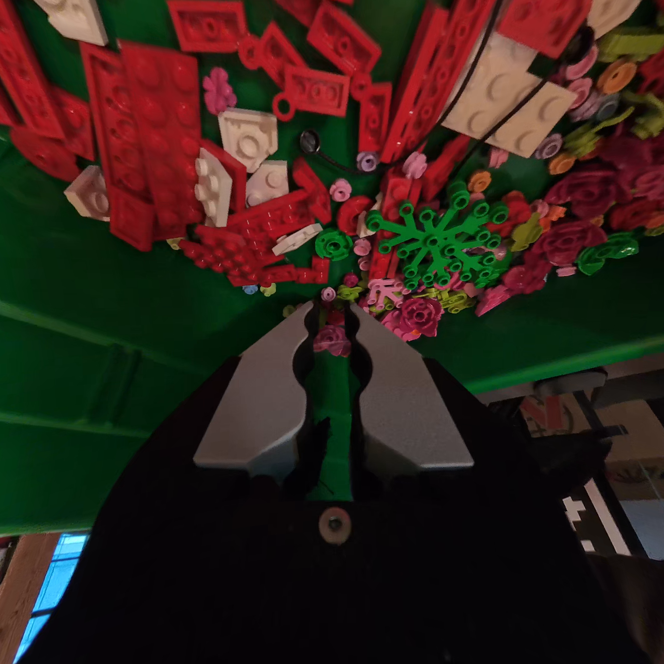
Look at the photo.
In the depth comparison of point (603, 314) and point (223, 540), the closer one is point (223, 540).
As the crow flies, point (603, 314) to point (305, 71) is 0.154 meters.
The offset in depth of point (576, 440) relative to point (204, 54) is 0.147 meters.
Going straight from point (204, 54) to point (576, 440) covers 0.310 meters.
Relative to the camera, point (249, 27) sits at a depth of 0.067 meters.
